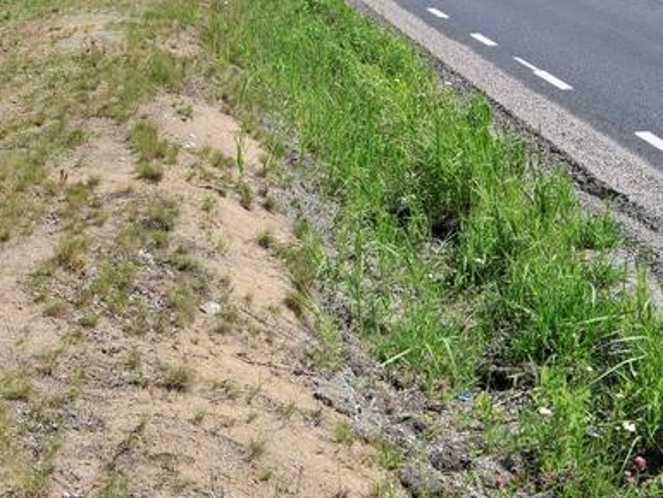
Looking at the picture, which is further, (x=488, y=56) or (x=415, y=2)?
(x=415, y=2)

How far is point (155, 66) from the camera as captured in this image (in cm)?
1211

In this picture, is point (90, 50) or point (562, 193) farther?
point (90, 50)

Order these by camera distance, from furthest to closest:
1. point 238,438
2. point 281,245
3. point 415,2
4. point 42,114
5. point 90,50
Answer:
point 415,2
point 90,50
point 42,114
point 281,245
point 238,438

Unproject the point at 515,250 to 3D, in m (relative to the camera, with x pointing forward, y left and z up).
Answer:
(7.52, -1.09, -0.01)

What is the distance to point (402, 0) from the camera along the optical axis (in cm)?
2130

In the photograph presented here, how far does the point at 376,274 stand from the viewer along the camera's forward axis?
742cm

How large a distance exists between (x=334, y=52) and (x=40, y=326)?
9.06 metres

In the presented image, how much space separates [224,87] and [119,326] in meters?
6.17

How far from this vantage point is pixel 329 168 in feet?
31.4

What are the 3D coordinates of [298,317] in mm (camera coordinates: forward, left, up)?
(6494, 173, -359)

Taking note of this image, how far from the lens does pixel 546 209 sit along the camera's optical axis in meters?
8.03

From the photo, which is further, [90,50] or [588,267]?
[90,50]

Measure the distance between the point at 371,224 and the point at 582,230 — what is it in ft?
4.66

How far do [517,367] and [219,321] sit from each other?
1490mm

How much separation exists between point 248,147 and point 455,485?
5207mm

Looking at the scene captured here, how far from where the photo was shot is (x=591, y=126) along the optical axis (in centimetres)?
1116

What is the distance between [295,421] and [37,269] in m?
2.12

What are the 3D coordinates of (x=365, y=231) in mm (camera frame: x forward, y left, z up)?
(8017, -214, 107)

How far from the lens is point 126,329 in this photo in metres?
5.92

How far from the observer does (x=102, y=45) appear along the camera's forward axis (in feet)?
46.0

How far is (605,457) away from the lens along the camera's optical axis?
17.3 feet

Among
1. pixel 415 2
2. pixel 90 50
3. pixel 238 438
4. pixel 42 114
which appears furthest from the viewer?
pixel 415 2
